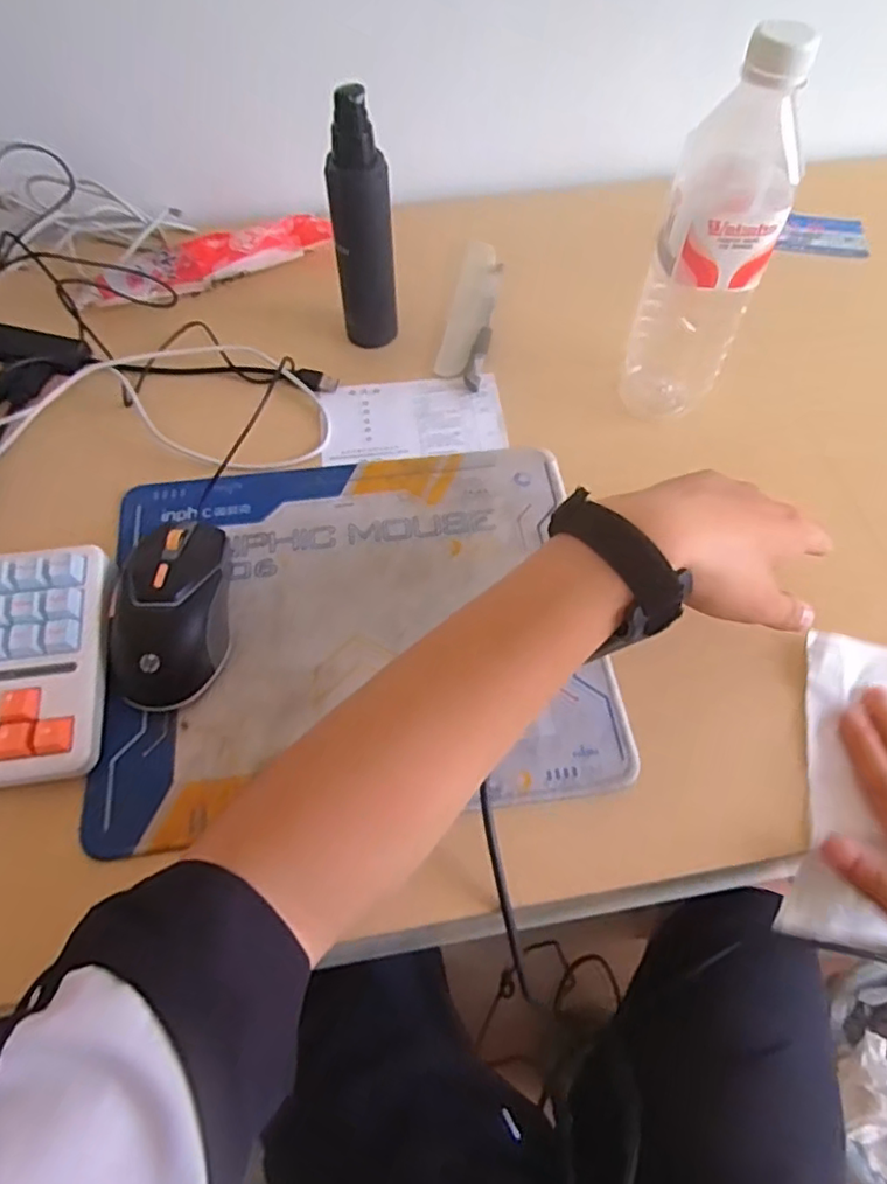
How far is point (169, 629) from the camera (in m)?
0.395
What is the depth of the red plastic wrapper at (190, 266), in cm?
58.5
